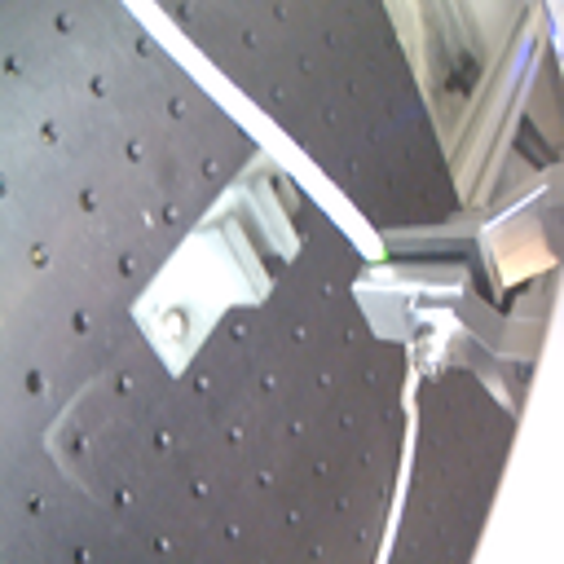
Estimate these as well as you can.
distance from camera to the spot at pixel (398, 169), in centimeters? around 27.9 cm
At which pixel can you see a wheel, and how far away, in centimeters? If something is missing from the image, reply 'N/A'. N/A
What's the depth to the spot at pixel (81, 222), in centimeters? around 16.7 cm
